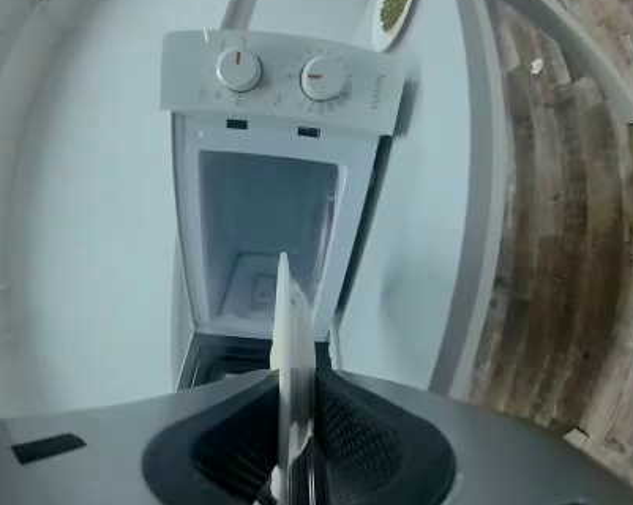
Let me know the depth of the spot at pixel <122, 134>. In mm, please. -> 1191 millimetres or so.
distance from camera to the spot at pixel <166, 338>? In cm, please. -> About 132 centimetres from the camera.
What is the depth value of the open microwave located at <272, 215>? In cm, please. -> That's 56 centimetres.
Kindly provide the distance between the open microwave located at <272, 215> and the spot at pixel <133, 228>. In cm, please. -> Straight line: 123 centimetres.
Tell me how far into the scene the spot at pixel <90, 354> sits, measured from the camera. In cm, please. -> About 121 centimetres.
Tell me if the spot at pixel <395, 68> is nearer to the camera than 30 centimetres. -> Yep
